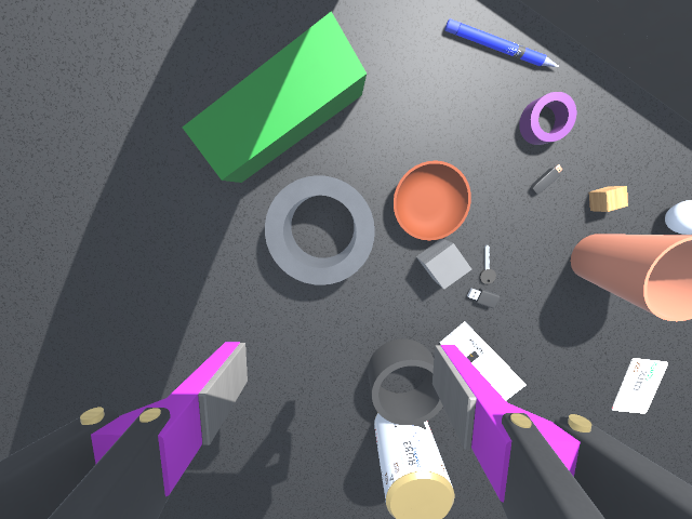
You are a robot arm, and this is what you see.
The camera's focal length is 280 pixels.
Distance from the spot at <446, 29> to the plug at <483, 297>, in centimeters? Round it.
30 centimeters
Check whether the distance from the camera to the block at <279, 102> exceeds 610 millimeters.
no
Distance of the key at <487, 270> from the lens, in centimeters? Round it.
35 centimeters
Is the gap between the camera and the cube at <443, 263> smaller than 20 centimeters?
no
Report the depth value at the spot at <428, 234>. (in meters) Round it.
0.32 meters
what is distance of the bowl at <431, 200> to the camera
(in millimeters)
325 millimeters
